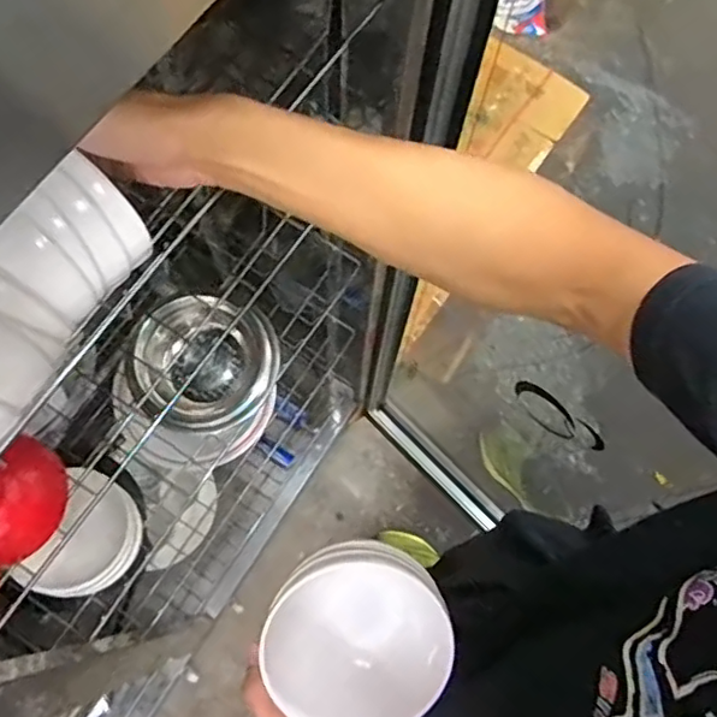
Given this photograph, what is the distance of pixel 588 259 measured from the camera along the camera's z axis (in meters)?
0.38

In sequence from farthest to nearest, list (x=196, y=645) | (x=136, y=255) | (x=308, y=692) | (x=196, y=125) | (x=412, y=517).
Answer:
1. (x=412, y=517)
2. (x=196, y=645)
3. (x=308, y=692)
4. (x=136, y=255)
5. (x=196, y=125)

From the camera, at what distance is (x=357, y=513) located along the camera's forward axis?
1.56 m

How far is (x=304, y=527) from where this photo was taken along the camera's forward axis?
1.50 metres

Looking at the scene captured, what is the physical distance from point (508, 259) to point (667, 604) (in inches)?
7.91

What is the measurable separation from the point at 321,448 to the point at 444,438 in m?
0.27

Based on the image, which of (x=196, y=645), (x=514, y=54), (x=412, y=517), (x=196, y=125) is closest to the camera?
(x=196, y=125)

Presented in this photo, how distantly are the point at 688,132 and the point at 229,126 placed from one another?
1911 millimetres

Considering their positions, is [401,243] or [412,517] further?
[412,517]

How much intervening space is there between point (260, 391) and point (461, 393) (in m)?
0.89

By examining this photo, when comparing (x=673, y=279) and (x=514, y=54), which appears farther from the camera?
(x=514, y=54)

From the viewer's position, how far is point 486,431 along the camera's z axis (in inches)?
63.19

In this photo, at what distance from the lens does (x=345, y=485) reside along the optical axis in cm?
156.0

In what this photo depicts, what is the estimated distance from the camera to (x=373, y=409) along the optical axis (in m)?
1.42

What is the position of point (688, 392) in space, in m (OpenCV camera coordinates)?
(0.165, 0.017, 0.338)

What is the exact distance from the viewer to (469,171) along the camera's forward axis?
0.38 m

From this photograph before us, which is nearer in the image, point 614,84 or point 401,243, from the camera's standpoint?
point 401,243

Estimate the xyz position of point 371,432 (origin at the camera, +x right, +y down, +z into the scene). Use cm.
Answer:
(2.9, 17.2, 156.8)

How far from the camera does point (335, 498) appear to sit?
157.0 centimetres

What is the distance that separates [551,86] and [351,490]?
117.7 cm

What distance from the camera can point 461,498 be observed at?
1.38 m

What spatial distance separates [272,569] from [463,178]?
1.25 m

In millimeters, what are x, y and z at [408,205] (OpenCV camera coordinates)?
(28, -86, 379)
